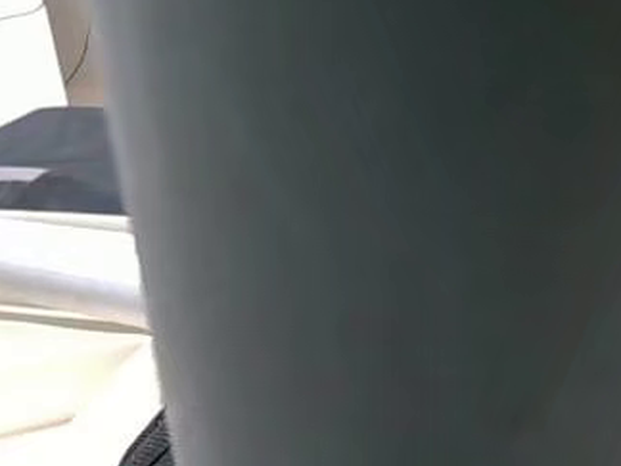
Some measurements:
Has point <271, 223> got more than 10 centimeters of space between it and the camera? Yes or no?
Answer: No.
Point <303, 372> — depth (cm)? Leave out the unit.
Answer: 4.8
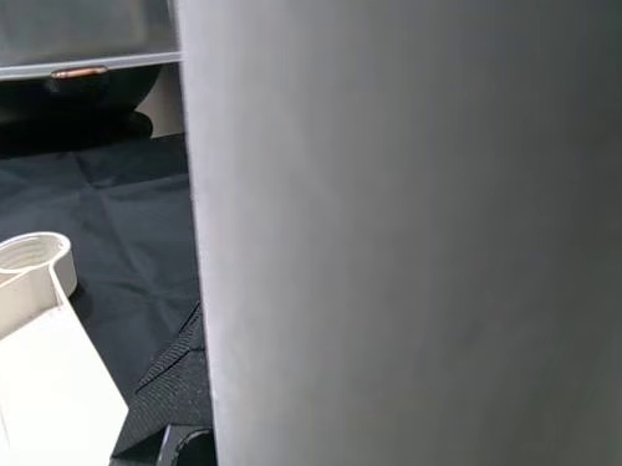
Has point <111, 344> got more than 60 centimeters of space between it and the camera? Yes or no?
Answer: No.
Point <174, 403> — depth (cm)? Leave out the unit.
Answer: 6.6
